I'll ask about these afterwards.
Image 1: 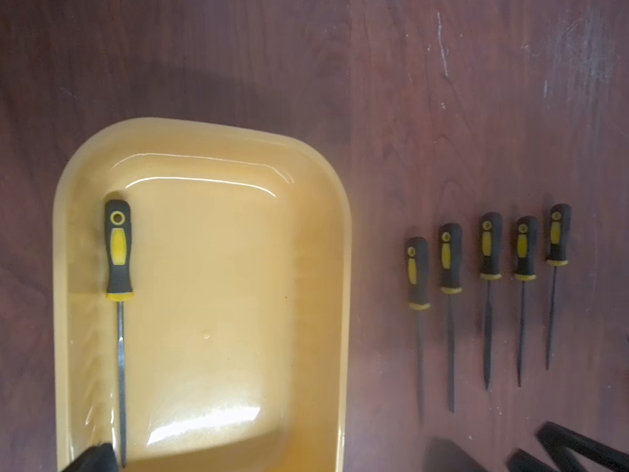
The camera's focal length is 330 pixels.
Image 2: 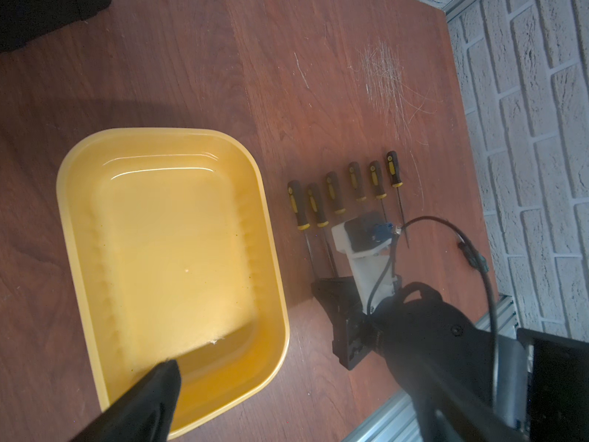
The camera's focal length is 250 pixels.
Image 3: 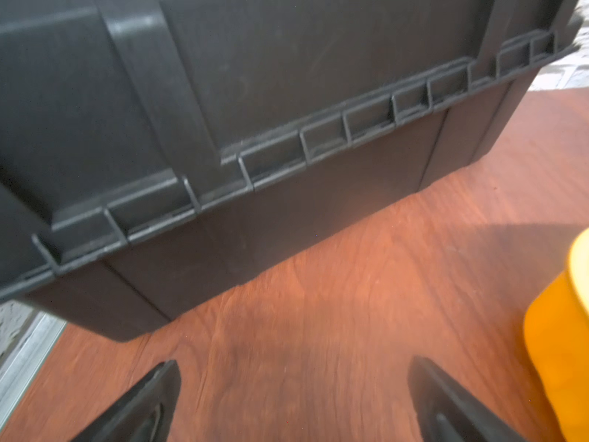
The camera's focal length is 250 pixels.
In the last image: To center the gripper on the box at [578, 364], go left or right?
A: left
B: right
B
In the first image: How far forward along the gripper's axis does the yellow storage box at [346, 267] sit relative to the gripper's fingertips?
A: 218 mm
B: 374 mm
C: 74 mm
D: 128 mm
D
